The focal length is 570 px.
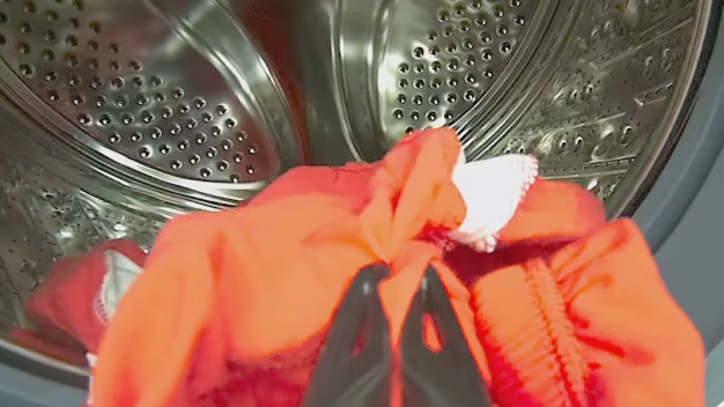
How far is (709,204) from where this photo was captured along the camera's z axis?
0.172 metres

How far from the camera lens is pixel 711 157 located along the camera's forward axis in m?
0.172

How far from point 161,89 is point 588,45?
315 millimetres

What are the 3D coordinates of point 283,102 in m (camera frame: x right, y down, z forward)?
(-0.060, -0.079, 0.443)

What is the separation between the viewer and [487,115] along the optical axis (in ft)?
1.560

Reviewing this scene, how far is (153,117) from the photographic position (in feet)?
1.414

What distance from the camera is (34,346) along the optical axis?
0.231 m

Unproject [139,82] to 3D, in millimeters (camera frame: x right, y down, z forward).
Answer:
(-158, -87, 414)

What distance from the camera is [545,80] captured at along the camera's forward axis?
440mm

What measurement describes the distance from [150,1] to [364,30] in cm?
14.7

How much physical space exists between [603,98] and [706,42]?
0.699 ft

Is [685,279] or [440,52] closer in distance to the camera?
[685,279]

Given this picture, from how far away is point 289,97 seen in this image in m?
0.440

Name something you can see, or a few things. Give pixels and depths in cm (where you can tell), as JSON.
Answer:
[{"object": "drum", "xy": [134, 74], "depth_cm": 41.0}, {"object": "clothes", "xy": [228, 353]}]

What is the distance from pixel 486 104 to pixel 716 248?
1.048 ft

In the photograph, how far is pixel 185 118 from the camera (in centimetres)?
43.9
